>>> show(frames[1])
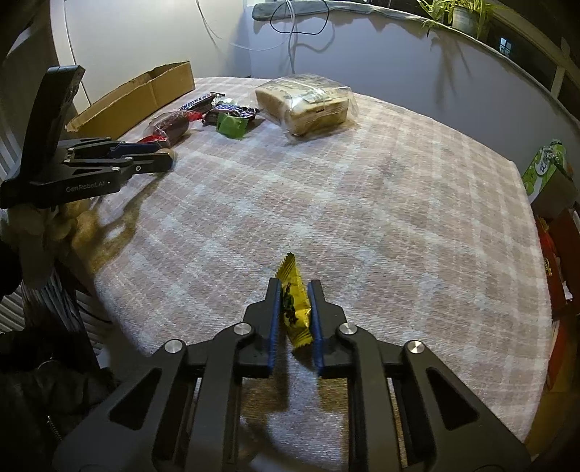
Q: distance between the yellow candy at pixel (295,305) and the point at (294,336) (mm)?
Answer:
~18 millimeters
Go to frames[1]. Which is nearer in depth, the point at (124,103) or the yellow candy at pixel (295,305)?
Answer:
the yellow candy at pixel (295,305)
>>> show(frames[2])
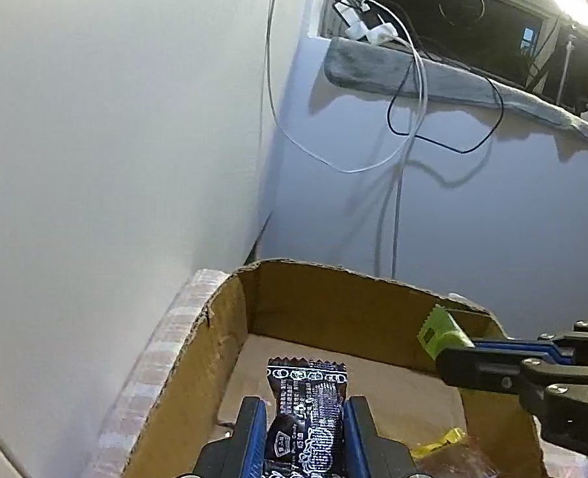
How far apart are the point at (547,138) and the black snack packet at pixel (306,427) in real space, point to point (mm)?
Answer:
~678 millimeters
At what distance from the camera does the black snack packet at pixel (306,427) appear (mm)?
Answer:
~110 millimeters
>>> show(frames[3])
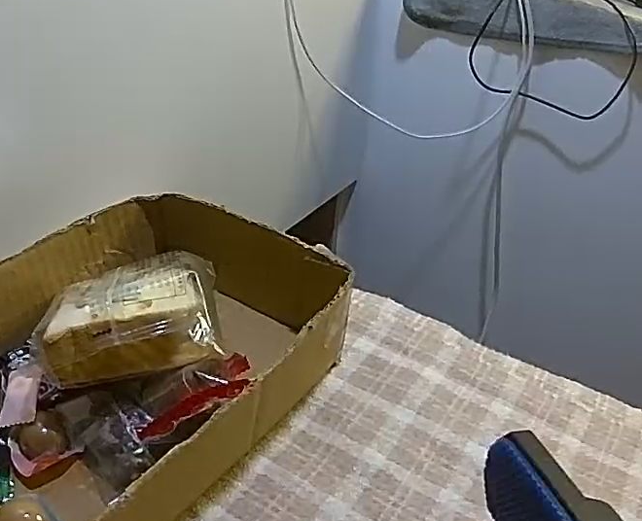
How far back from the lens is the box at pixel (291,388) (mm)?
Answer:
~307 millimeters
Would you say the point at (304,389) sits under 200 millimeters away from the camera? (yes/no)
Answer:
no
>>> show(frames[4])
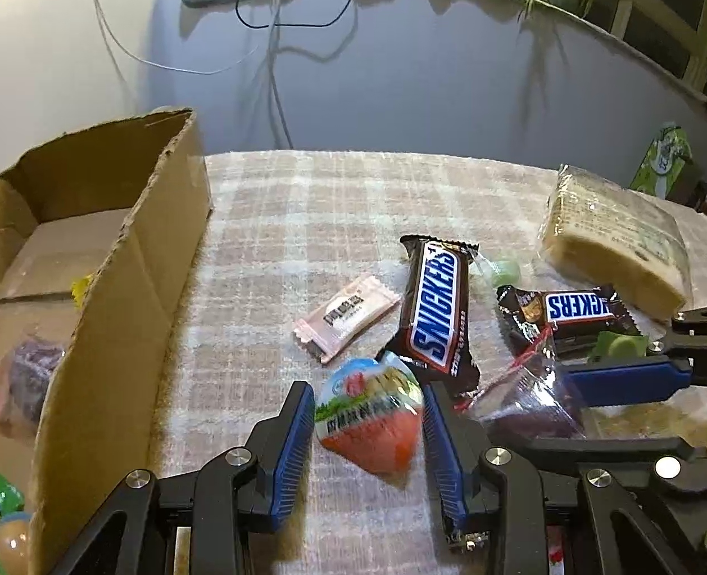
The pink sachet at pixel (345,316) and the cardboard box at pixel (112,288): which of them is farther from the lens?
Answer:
the pink sachet
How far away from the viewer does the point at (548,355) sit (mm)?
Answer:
~110 millimeters
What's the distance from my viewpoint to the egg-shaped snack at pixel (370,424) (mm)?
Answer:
~104 millimeters
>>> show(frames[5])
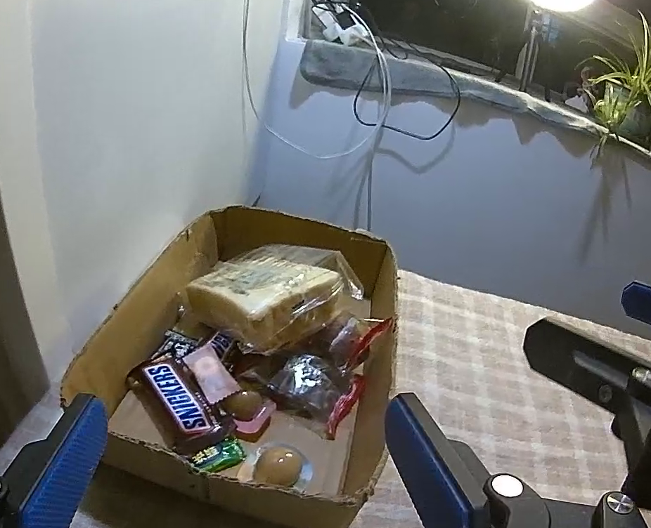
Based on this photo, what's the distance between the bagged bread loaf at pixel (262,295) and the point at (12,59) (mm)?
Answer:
~200 millimeters
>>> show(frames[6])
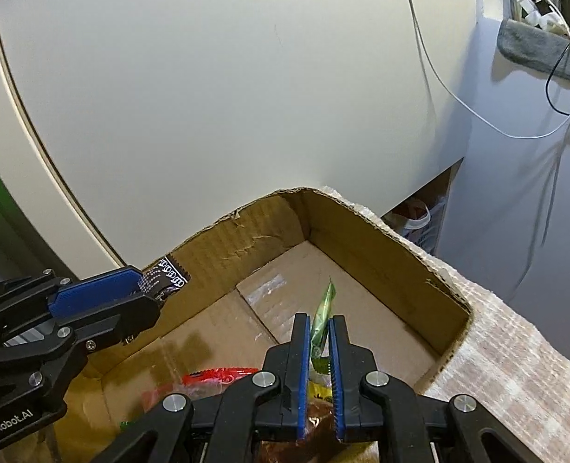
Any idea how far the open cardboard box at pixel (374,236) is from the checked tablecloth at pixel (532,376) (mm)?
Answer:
~156 millimeters
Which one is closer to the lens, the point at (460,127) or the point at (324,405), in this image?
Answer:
the point at (324,405)
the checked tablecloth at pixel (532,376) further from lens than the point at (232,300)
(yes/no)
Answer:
no
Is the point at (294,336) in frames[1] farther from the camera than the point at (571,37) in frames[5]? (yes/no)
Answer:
no
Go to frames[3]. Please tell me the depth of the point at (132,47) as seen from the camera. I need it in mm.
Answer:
~416 millimeters
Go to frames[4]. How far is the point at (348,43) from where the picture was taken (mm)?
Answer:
~491 millimeters
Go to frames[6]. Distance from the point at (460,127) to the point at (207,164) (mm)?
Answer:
~470 millimeters
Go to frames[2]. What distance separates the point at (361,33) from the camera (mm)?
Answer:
~665 millimeters
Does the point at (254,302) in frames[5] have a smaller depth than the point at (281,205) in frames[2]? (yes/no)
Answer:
yes
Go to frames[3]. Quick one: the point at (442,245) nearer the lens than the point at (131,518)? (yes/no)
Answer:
no
